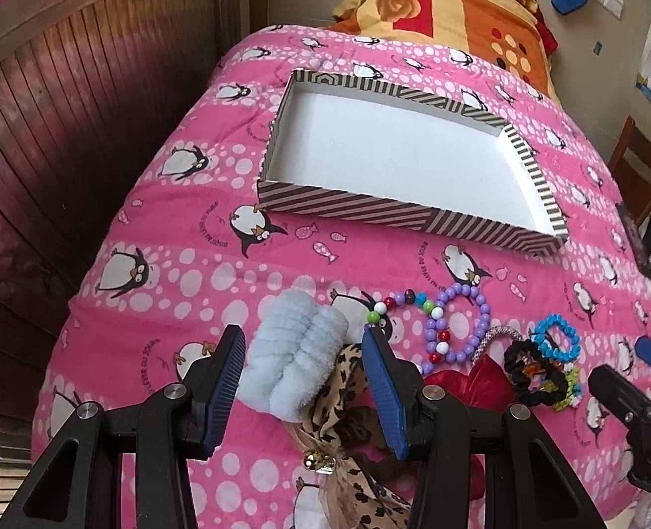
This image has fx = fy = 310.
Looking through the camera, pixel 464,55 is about 459 mm away.
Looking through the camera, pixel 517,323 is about 238 mm away.
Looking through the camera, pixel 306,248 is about 249 mm away.
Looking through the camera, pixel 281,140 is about 302 mm away.
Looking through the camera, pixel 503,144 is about 380 mm away.
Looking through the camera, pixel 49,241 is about 248 mm away.
